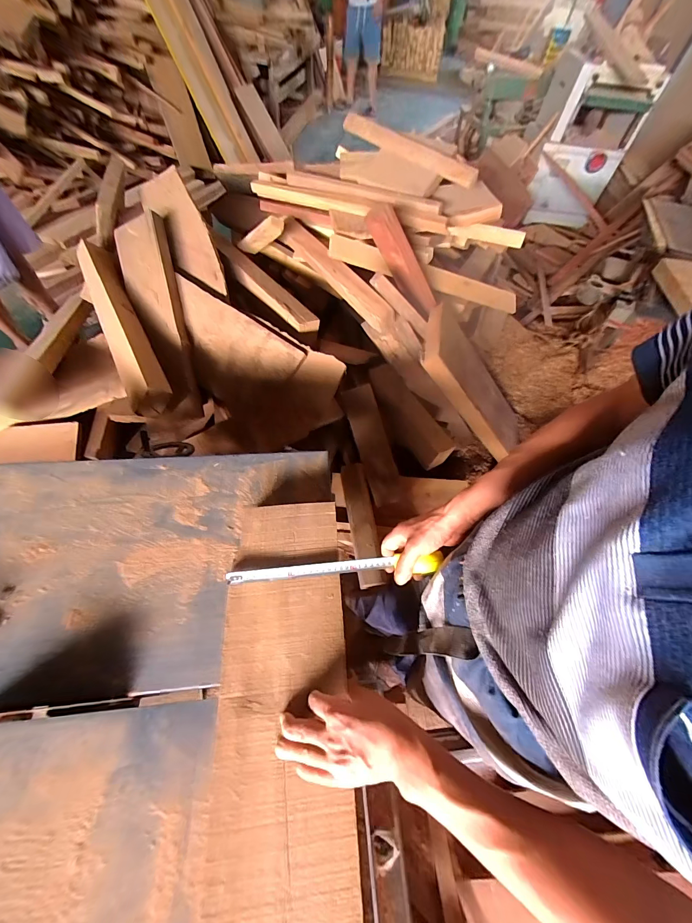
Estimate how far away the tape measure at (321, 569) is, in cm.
53.2
